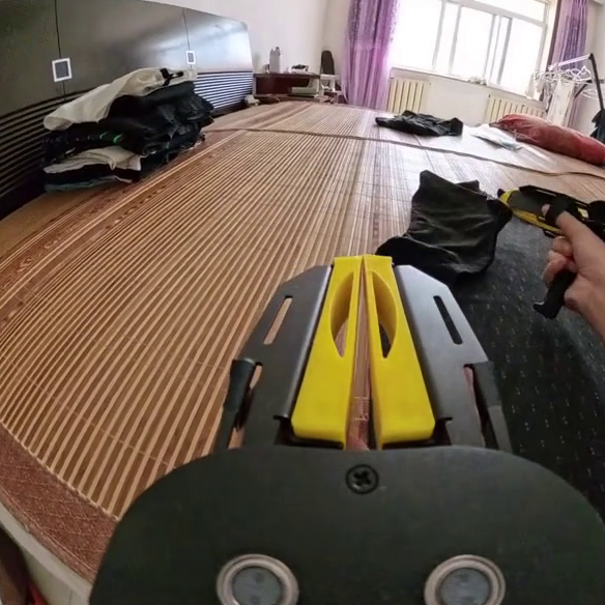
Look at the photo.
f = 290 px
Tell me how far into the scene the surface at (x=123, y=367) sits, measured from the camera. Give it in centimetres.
27.7 cm.

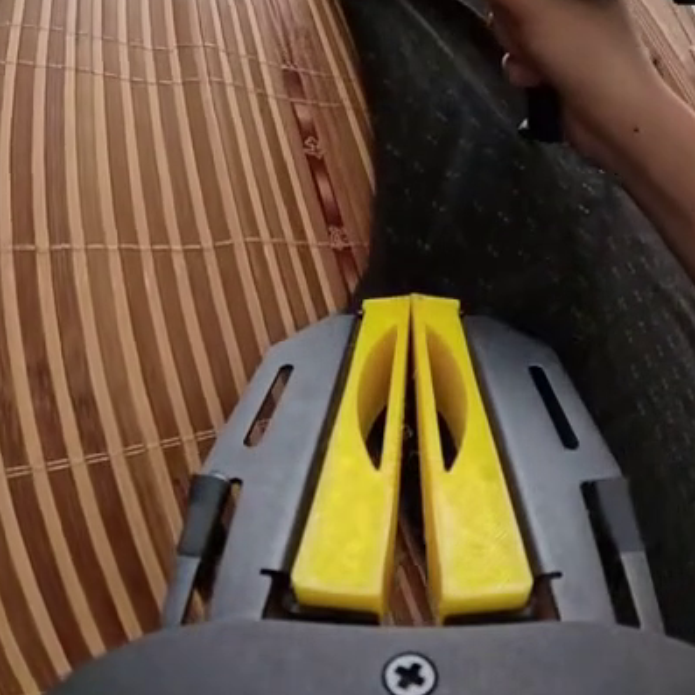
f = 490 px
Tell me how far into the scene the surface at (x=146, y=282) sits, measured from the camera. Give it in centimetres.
17.0 cm.

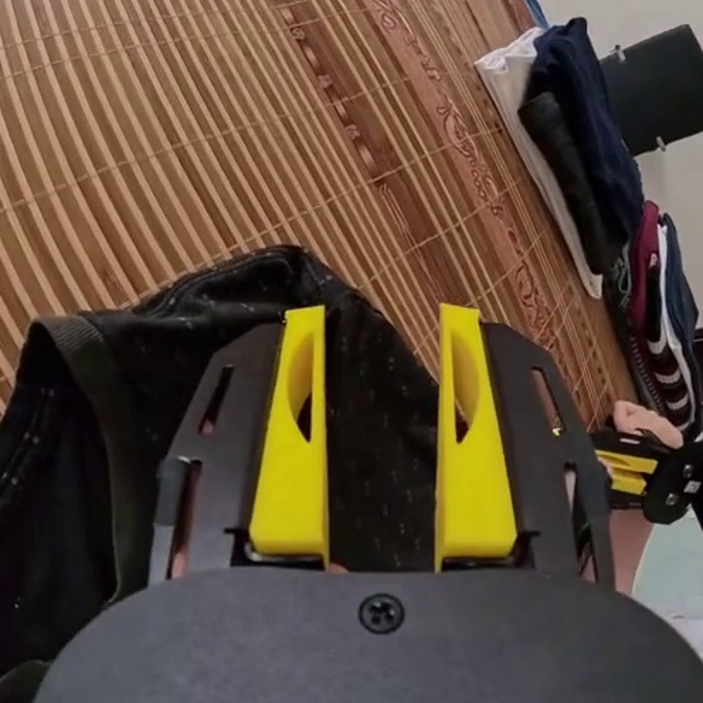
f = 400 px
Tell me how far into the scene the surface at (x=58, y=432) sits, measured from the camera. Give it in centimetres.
15.6 cm.

